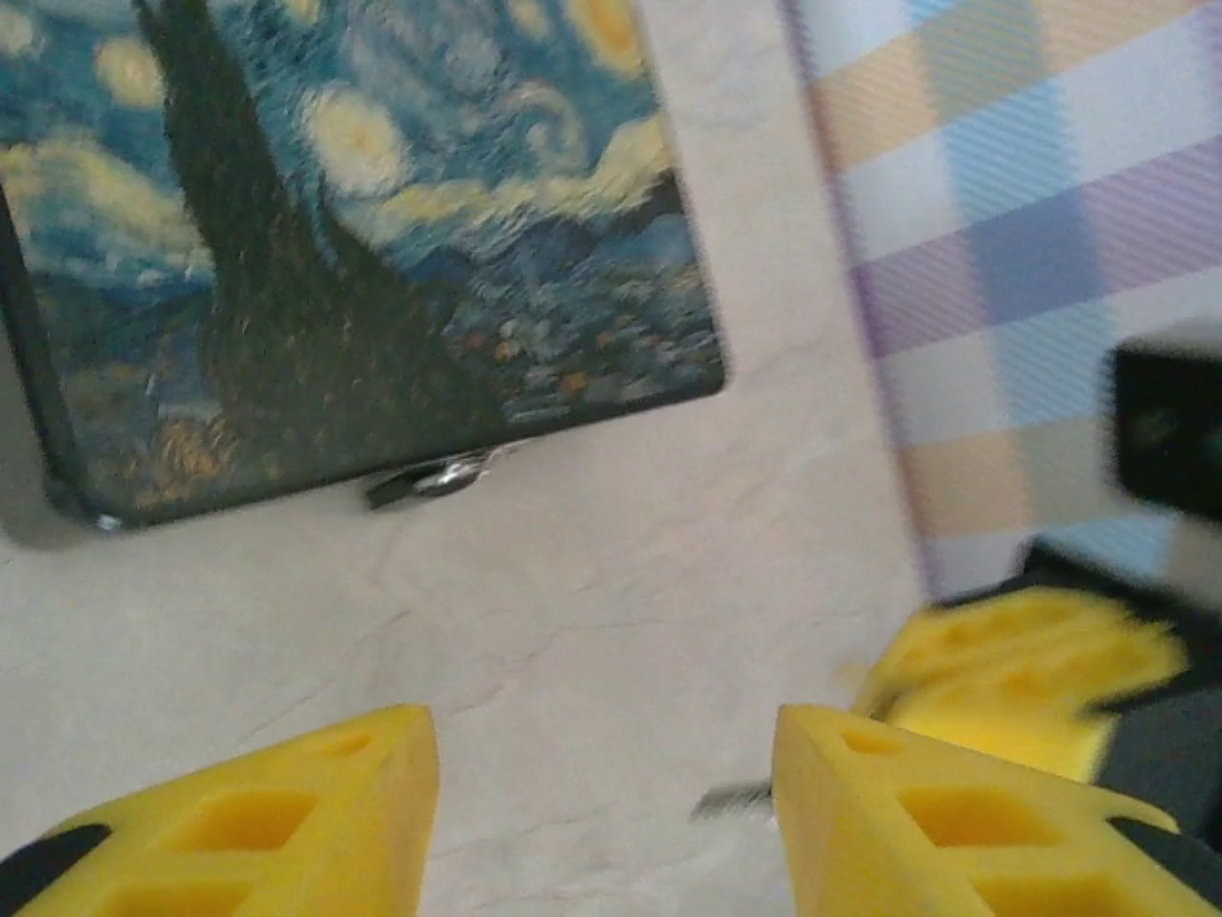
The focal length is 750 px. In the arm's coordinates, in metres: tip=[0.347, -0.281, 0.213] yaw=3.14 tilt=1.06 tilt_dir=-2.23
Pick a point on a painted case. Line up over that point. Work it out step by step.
Painted case: at (329, 239)
Where the gripper would land: (124, 721)
Gap right in the image ≈ 0.003 m
Gap up in the image ≈ 0.119 m
Image right, in the arm's axes = (cos(yaw), sin(yaw)) = (cos(3.14), sin(3.14)) = (-1.000, 0.002)
Image up, in the arm's axes = (-sin(yaw), cos(yaw)) = (-0.002, -1.000)
Move = gap right · image right + gap up · image up = 0.003 · (-1.000, 0.002) + 0.119 · (-0.002, -1.000) = (-0.003, -0.119) m
Goal = tip + move = (0.347, -0.281) + (-0.003, -0.119) = (0.344, -0.400) m
Distance to move = √((-0.003)² + (-0.119)²) = 0.119 m
Lined up before moving (within 0.02 m)? 0.119 ≥ 0.02, so no
